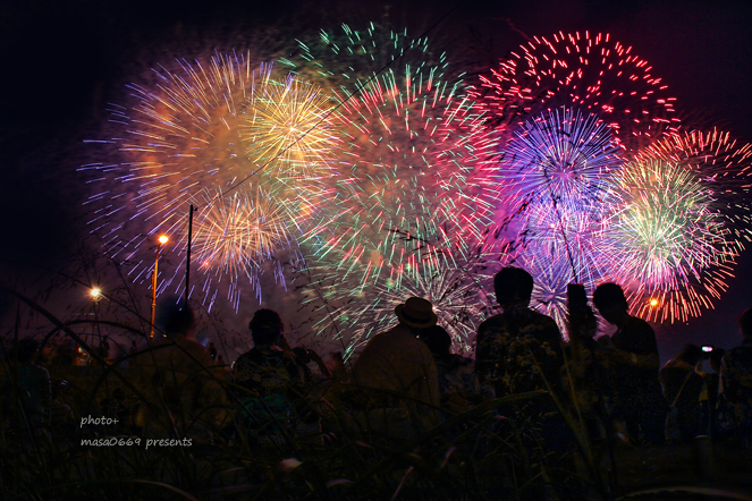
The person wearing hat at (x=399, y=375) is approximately 0.45 meters in width.
